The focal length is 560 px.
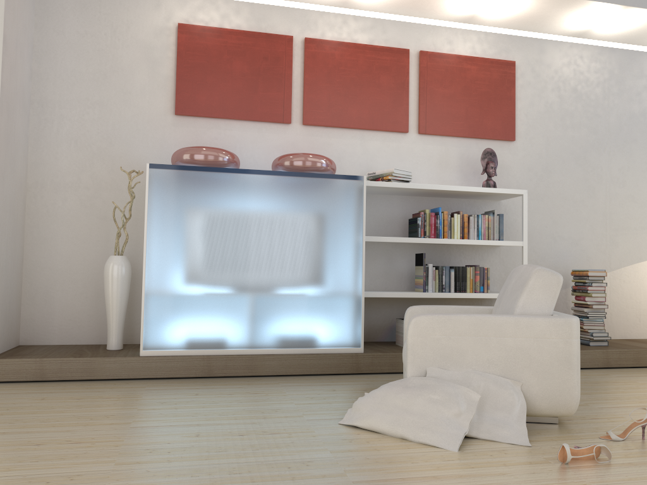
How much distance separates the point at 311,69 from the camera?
506 cm

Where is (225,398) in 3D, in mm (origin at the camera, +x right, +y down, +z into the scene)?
(-604, 963, 3466)

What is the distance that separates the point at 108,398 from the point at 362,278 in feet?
6.61

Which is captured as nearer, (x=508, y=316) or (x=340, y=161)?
(x=508, y=316)

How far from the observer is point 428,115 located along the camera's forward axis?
5292 millimetres

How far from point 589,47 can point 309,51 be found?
2.96 meters

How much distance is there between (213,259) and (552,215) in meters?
3.43

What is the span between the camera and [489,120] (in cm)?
543

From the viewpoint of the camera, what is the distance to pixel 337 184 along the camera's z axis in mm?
4397

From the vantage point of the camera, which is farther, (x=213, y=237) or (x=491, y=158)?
(x=491, y=158)

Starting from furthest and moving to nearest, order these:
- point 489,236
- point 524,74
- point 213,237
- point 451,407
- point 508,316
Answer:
point 524,74 → point 489,236 → point 213,237 → point 508,316 → point 451,407

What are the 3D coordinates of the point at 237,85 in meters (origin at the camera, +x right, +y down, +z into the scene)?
(-0.75, -1.37, 4.90)

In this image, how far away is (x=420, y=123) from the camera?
527cm

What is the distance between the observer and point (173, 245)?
409 centimetres

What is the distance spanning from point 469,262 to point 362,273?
144cm

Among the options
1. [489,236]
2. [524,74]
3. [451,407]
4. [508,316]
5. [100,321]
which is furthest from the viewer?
[524,74]

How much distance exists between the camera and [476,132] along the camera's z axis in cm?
540

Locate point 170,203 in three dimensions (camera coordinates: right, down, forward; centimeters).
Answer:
(-112, -29, 411)

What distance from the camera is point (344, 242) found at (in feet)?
14.4

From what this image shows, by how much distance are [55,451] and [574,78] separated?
559 cm

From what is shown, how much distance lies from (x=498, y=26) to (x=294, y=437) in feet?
15.0

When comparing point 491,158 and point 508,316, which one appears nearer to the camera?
point 508,316

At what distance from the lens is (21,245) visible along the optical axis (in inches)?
175
